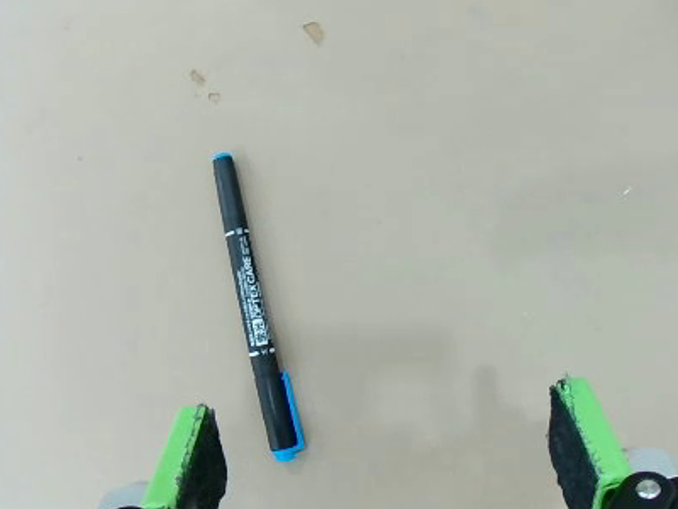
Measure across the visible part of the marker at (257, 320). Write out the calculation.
Actual span ≈ 13.2 cm
Edges: (218, 153), (290, 459)
Span in pixels = √((290 − 218)² + (459 − 153)²) = 314 px
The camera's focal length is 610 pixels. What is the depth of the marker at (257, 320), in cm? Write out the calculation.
Distance = focal length × actual span ÷ span in pixels = 610 × 13.2 ÷ 314 = 25.6 cm
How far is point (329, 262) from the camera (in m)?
0.254
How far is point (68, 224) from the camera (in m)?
0.278
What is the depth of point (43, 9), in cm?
29.5
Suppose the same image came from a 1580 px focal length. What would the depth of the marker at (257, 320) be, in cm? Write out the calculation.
Distance = focal length × actual span ÷ span in pixels = 1580 × 13.2 ÷ 314 = 66.4 cm
